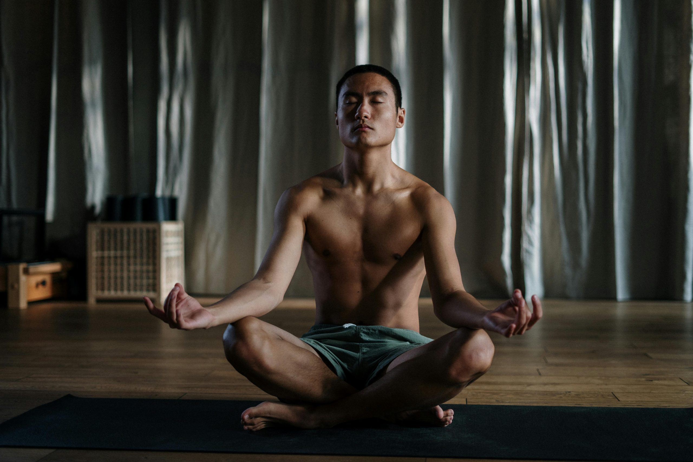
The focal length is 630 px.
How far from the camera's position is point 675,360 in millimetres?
2094

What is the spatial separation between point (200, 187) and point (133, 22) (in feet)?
3.67

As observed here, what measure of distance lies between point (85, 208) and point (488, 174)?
250 centimetres

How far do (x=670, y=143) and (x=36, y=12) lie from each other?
3923mm

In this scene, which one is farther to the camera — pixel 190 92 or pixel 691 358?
pixel 190 92

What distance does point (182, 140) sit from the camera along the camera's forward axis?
393 cm

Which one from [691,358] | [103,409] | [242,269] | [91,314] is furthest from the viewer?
[242,269]

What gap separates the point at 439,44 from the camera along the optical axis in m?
3.75

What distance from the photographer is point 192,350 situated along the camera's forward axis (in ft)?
7.66

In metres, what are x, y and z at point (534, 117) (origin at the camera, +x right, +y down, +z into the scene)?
(1.10, -0.66, 3.70)

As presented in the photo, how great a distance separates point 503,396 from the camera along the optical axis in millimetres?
1662

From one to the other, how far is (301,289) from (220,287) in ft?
1.67

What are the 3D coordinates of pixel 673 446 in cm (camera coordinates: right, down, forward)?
(62, 41, 120)

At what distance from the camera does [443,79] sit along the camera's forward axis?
376 cm

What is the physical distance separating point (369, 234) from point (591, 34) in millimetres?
2785

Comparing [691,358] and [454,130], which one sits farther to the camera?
[454,130]

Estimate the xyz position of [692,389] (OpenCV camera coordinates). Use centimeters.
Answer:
(93, 43, 171)

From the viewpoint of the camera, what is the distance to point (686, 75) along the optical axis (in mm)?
3576

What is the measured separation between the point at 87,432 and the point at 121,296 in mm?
2468

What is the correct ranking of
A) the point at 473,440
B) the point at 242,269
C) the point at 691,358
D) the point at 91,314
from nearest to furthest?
the point at 473,440 → the point at 691,358 → the point at 91,314 → the point at 242,269

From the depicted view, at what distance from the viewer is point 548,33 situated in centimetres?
366

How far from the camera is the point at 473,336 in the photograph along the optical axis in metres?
1.23
